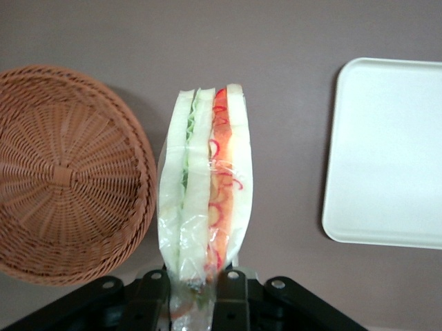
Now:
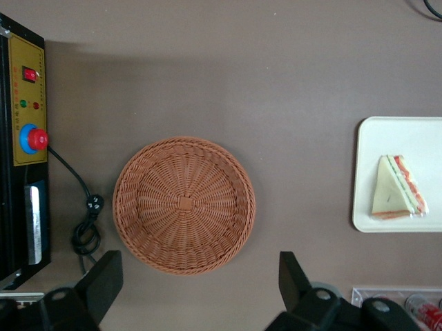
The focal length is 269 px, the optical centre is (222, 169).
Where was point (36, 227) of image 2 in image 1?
out of view
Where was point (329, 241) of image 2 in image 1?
[285, 250]
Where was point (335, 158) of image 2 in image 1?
[299, 124]
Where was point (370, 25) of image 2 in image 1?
out of view
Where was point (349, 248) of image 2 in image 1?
[315, 264]
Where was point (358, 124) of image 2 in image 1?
[339, 69]
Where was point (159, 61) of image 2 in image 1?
out of view
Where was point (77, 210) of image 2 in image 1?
out of view
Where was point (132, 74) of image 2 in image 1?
out of view
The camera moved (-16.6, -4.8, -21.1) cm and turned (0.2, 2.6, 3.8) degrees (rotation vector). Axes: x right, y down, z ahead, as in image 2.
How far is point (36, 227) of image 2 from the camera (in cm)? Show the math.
Same point in image 1: out of view, so can't triangulate
Depth: about 50.0 cm
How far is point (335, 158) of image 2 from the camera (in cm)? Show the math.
Same point in image 1: (299, 124)
Lens distortion: small
Without the rotation = (299, 124) rotated by (-0.2, -2.6, -3.8) degrees = (283, 121)
Parallax in x = 283 - 335 = -52 px
Pixels from centre = 283 - 222 = 61 px
Depth = (focal length * move right - pixels from centre * move ahead) / parallax = (269 * (-16.6) - 61 * (-21.1)) / (-52) = (-4465.4 - (-1287.1)) / (-52) = -3178.3 / (-52) = 61.1 cm
